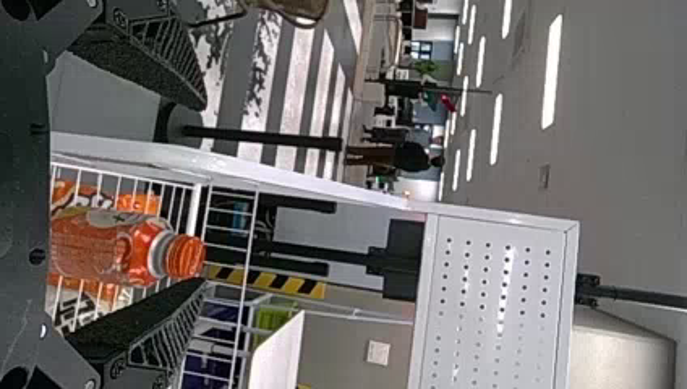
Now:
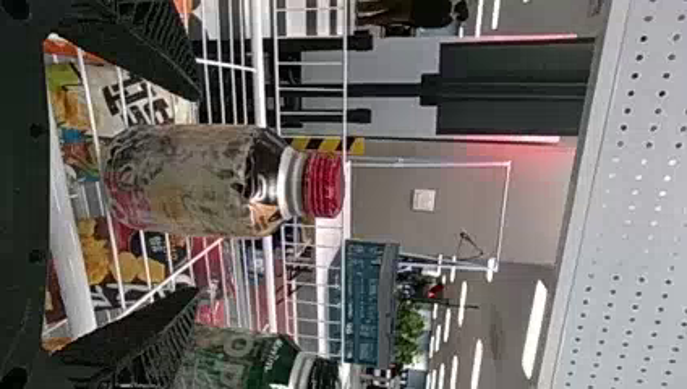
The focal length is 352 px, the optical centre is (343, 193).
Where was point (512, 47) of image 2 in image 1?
hidden
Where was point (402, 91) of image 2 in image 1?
[353, 258]
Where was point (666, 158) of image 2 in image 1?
out of view
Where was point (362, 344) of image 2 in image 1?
out of view
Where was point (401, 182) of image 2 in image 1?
[355, 334]
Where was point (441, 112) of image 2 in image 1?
[386, 282]
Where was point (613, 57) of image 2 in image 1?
[421, 335]
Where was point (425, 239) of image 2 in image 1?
out of view
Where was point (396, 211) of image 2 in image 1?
[349, 362]
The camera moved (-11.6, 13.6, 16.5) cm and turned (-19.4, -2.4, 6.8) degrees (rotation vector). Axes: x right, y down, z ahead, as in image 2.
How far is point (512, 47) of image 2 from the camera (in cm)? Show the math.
Match in image 1: hidden, so can't triangulate
Depth by eye: about 124.0 cm
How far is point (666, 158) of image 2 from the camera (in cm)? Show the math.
Match in image 1: out of view, so can't triangulate
Depth by eye: about 33.8 cm
